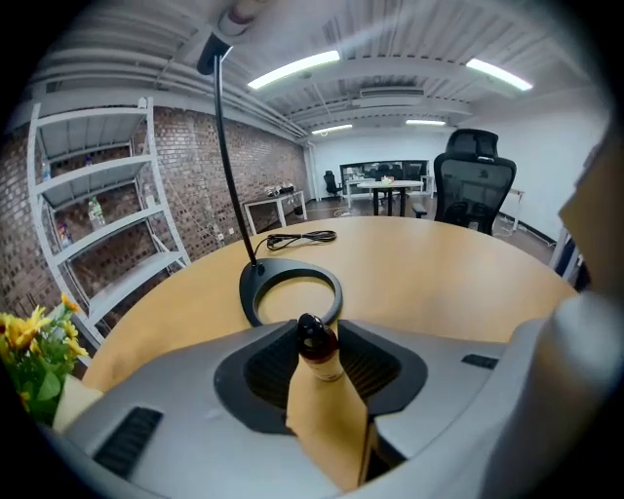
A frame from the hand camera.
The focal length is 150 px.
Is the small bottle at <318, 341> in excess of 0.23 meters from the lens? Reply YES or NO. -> NO
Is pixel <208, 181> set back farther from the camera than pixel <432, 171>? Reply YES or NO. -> NO
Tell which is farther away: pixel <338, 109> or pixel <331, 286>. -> Pixel <338, 109>
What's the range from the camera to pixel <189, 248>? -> 1.59 meters
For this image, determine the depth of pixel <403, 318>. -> 0.16 meters
